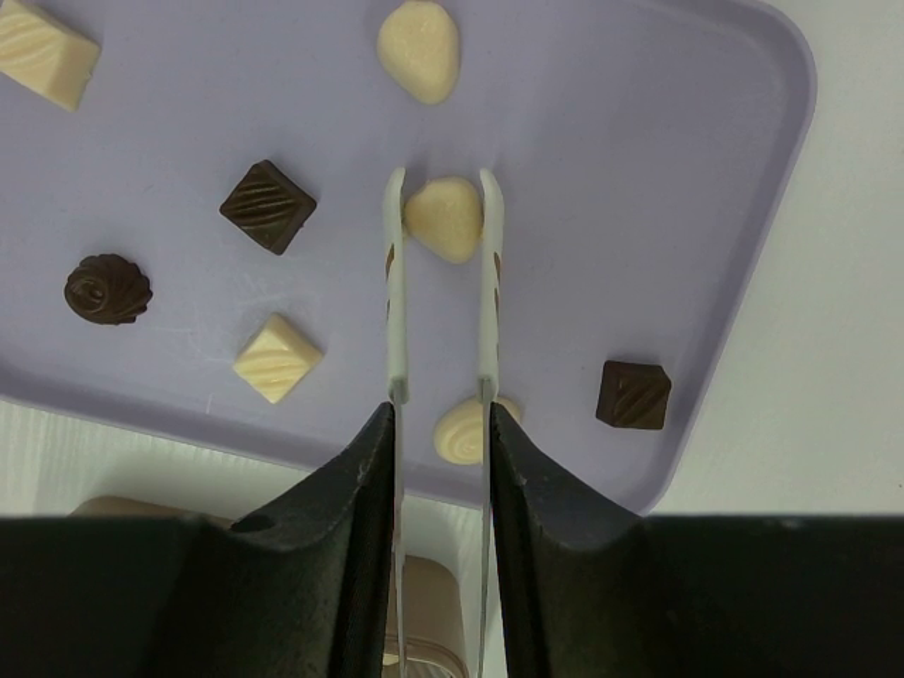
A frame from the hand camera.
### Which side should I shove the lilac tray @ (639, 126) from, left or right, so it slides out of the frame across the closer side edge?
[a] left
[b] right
[a]

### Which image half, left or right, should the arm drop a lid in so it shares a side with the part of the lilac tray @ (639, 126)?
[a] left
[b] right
[b]

